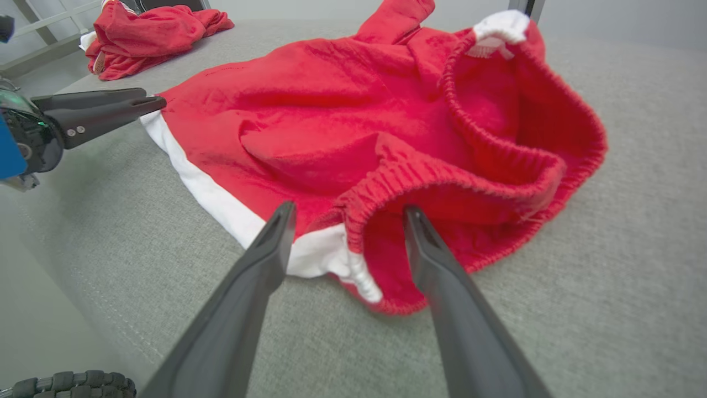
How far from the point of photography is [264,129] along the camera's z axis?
0.204m

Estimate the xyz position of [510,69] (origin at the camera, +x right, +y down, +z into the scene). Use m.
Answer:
(0.079, -0.062, 0.131)

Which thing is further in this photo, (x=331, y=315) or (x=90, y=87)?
(x=90, y=87)

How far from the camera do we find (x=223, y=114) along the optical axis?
205 millimetres

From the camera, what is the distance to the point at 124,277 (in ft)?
0.527

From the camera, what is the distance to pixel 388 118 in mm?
189

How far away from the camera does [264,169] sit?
16.7 centimetres

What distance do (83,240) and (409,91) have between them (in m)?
0.251

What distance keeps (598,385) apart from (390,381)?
7.8cm

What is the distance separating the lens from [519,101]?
0.140m

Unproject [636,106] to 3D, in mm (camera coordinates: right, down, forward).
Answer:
(211, -66, 188)

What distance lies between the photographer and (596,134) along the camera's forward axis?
112 mm

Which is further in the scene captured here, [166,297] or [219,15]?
[219,15]

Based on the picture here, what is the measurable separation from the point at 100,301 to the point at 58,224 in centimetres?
9.3

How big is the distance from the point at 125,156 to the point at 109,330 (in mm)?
153

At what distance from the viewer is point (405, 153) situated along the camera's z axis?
0.335 ft

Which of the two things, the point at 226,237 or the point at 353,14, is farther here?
the point at 353,14

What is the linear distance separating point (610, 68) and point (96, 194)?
17.78 inches

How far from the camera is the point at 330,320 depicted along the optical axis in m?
0.125

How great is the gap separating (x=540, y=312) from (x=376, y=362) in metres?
0.073

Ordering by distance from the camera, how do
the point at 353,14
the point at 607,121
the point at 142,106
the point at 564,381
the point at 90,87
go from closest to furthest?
the point at 564,381, the point at 607,121, the point at 142,106, the point at 90,87, the point at 353,14

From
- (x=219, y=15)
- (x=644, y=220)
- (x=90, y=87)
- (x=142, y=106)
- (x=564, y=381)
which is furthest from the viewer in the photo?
(x=219, y=15)

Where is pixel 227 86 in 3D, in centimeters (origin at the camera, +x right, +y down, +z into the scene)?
(-10.4, -9.2, 22.7)
